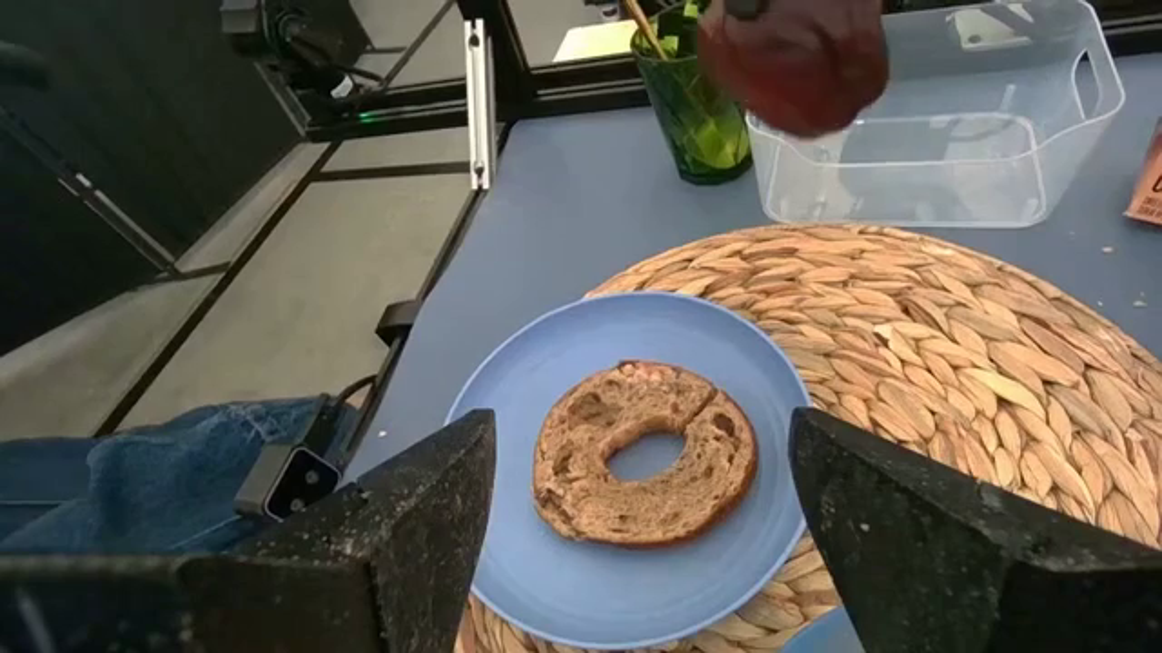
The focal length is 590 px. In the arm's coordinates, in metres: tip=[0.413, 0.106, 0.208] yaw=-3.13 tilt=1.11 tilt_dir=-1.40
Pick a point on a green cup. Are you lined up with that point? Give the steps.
Green cup: at (699, 109)
Where the gripper would land if it went straight down: below the image
Offset right in the image ≈ 0.035 m
Offset up in the image ≈ 0.336 m
Image right, in the arm's axes = (cos(yaw), sin(yaw)) = (cos(-3.13), sin(-3.13)) = (-1.000, -0.012)
Image up, in the arm's axes = (-sin(yaw), cos(yaw)) = (0.012, -1.000)
Move = offset right · image right + offset up · image up = 0.035 · (-1.000, -0.012) + 0.336 · (0.012, -1.000) = (-0.031, -0.336) m
New position = tip + move = (0.413, 0.106) + (-0.031, -0.336) = (0.382, -0.230) m
Distance to move = √((-0.031)² + (-0.336)²) = 0.337 m
Lined up (within 0.02 m)? 0.337 ≥ 0.02, so no
